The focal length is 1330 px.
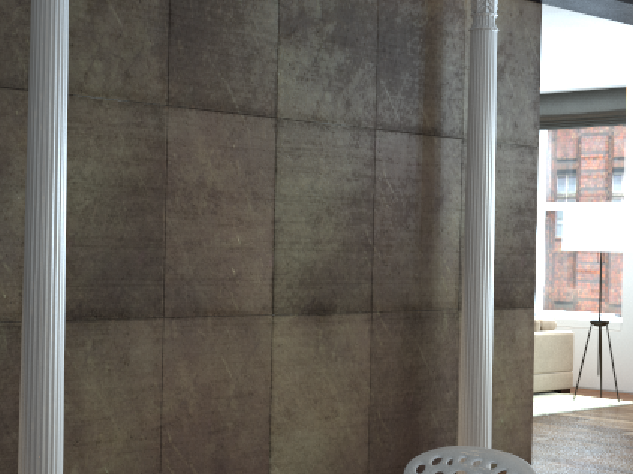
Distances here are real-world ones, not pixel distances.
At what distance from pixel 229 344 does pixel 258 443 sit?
1.80 ft

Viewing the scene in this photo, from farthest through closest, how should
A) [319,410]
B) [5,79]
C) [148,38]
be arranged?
[319,410] > [148,38] > [5,79]

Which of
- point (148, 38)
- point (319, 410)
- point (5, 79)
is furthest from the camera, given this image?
point (319, 410)

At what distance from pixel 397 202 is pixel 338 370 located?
1.02 metres

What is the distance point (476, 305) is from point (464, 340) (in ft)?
0.69

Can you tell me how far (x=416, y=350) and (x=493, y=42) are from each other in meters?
1.80

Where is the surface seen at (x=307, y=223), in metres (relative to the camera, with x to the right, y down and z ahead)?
(-0.05, -0.07, 6.93)

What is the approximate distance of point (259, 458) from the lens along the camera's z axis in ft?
22.0

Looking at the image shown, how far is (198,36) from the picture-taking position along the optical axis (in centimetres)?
638

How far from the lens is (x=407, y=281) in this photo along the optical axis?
296 inches

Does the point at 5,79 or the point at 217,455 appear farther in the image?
the point at 217,455

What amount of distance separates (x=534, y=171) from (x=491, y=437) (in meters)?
1.68

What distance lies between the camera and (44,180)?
5.42m

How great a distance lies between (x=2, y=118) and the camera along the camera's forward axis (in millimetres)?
5597

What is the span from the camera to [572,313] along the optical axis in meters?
13.8

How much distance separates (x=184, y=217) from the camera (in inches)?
249

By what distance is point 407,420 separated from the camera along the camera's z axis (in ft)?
24.7

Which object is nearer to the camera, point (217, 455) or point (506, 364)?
point (217, 455)

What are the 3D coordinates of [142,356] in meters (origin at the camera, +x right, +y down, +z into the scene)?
(-0.81, 0.56, 6.16)

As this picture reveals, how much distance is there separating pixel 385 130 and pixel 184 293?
168 cm

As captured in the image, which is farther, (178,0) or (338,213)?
(338,213)

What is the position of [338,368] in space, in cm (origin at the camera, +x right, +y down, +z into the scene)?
(12, 71, 712)

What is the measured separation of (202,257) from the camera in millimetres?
6416
